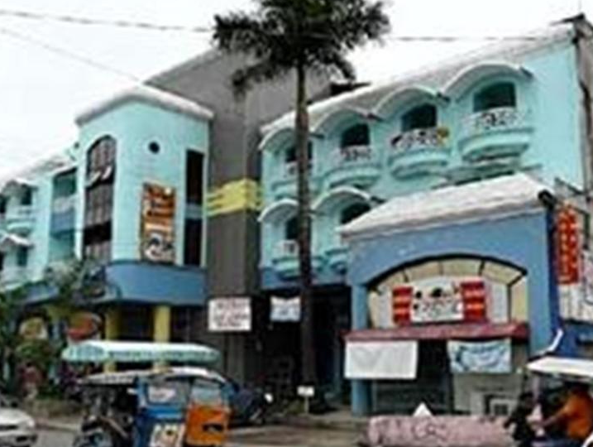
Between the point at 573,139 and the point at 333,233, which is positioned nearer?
the point at 573,139

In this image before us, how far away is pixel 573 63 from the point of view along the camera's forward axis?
28.7 m

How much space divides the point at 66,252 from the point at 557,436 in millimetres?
33492

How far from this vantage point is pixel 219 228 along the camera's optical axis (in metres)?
38.9

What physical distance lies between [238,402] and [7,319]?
1481 cm

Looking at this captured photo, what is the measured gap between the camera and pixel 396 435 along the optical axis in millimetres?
22901

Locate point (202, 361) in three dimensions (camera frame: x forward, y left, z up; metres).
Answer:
(30.49, 2.87, -4.19)

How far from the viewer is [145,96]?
38048 mm

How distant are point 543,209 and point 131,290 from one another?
54.9ft

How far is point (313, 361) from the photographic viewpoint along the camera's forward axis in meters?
31.0

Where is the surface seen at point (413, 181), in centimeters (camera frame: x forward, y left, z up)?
(3203, -370, 132)

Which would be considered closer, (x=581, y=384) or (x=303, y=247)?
(x=581, y=384)

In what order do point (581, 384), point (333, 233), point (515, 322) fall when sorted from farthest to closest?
point (333, 233)
point (515, 322)
point (581, 384)

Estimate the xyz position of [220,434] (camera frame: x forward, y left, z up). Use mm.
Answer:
(14016, 1067, -2960)

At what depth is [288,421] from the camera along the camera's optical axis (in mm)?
30137

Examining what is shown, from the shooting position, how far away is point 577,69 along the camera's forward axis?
28719 millimetres

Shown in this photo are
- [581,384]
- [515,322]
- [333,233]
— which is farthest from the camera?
[333,233]

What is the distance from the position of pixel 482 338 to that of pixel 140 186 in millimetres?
16238

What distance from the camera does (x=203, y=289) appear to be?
127 ft

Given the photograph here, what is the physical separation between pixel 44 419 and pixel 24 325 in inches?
378

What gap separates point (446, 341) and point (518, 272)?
2.71 meters

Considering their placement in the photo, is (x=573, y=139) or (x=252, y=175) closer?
(x=573, y=139)

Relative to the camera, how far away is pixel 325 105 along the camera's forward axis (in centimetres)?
3557
